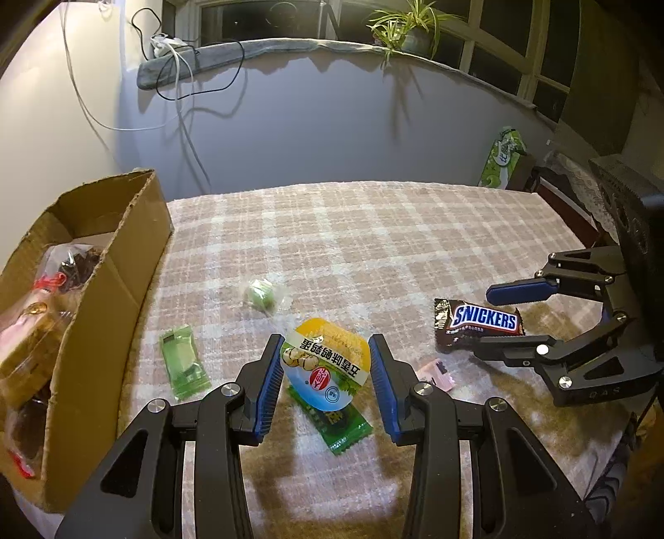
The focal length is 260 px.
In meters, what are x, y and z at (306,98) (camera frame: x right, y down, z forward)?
(-0.050, -0.427, 0.511)

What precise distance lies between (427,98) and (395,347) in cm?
72.5

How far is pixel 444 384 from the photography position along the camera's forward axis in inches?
5.31

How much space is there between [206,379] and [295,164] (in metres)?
0.624

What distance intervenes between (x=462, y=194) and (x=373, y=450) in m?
0.322

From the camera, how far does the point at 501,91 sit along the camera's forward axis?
1.778 ft

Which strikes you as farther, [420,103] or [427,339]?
[420,103]

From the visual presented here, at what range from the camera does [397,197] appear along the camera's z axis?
0.272 metres

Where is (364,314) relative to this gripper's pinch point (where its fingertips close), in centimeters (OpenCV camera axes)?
(2.5, -0.9, 3.8)

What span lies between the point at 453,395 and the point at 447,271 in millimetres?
107

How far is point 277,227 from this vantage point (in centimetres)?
22.0

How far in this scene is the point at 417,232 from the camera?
23.2cm

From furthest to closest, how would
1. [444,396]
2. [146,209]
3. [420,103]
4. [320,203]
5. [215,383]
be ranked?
[420,103], [320,203], [146,209], [215,383], [444,396]

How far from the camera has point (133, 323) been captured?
136 mm

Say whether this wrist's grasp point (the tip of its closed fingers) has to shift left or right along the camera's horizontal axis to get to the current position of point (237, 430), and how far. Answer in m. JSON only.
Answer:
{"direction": "left", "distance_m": 0.027}

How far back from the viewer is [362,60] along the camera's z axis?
17.94 inches

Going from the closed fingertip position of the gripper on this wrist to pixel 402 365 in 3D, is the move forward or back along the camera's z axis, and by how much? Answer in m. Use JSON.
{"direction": "back", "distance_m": 0.037}

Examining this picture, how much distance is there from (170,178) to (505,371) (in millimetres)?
763

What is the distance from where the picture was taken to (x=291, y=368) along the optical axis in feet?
0.344

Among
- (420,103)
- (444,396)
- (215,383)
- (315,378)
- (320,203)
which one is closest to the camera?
(444,396)

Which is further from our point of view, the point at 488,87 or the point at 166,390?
the point at 488,87

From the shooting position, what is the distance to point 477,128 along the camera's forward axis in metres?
0.650

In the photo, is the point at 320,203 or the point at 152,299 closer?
the point at 152,299

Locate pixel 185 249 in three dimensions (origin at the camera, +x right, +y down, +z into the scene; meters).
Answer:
(-0.121, -0.022, 0.194)

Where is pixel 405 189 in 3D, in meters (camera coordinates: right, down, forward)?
(0.094, -0.103, 0.285)

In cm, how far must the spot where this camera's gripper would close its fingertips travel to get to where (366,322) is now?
4.3

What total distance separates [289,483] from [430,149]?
0.852 meters
